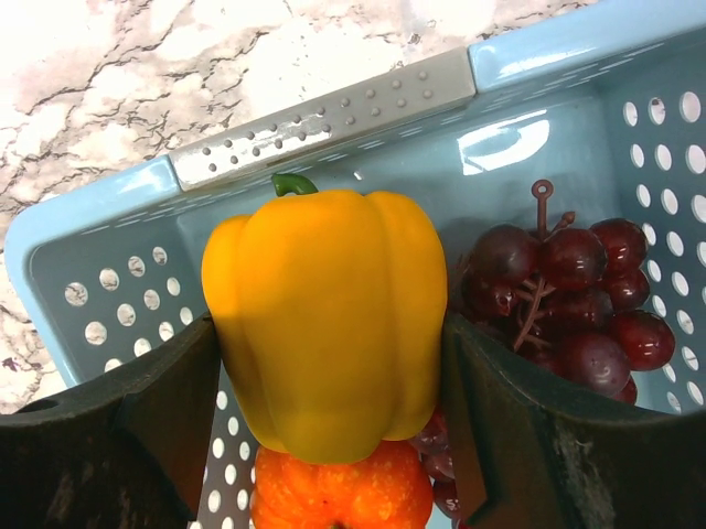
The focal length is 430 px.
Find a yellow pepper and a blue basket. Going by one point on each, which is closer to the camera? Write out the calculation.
Yellow pepper: at (324, 283), depth ~ 11.3 cm
Blue basket: at (581, 99), depth ~ 16.7 cm
Comparison: 11.3 < 16.7
Closer to the camera: yellow pepper
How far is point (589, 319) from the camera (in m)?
0.144
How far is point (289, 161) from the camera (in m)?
0.122
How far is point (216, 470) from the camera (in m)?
0.192
